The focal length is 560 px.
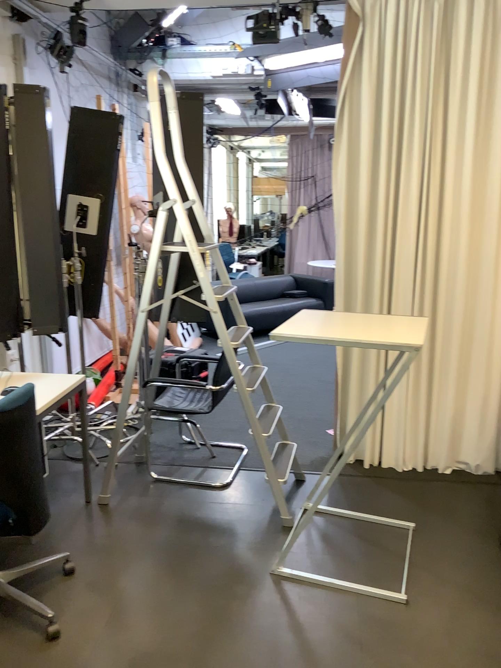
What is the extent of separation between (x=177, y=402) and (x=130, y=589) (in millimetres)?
1419

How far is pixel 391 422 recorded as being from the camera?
339 centimetres

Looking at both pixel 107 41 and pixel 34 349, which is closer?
pixel 34 349

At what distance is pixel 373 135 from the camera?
307 cm

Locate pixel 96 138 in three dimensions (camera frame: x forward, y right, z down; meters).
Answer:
(3.51, -0.97, -1.19)

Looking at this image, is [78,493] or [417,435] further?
[417,435]

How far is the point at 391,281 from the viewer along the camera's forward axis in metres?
3.25

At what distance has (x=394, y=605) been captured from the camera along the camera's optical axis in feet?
7.44

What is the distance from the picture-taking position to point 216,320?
282cm

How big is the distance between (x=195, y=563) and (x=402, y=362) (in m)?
1.31

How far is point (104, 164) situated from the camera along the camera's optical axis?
11.6 ft

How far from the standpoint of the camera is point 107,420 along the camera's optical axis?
392cm

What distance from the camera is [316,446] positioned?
12.8ft

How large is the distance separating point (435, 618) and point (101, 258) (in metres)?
2.72

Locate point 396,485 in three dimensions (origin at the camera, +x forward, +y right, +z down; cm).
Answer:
(323, 86, 92)

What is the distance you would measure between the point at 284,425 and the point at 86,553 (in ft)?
6.57

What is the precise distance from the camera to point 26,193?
3016mm

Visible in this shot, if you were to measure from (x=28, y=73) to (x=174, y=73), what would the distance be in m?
1.42

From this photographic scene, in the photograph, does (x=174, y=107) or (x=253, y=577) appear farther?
(x=174, y=107)

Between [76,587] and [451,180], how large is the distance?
2.76 metres

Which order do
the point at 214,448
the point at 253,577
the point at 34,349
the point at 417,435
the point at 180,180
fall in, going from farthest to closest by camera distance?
1. the point at 214,448
2. the point at 417,435
3. the point at 34,349
4. the point at 180,180
5. the point at 253,577

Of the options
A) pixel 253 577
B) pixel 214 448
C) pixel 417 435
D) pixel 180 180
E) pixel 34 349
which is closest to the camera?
pixel 253 577

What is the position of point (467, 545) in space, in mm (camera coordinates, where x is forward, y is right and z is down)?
(2660, 1043, 1048)
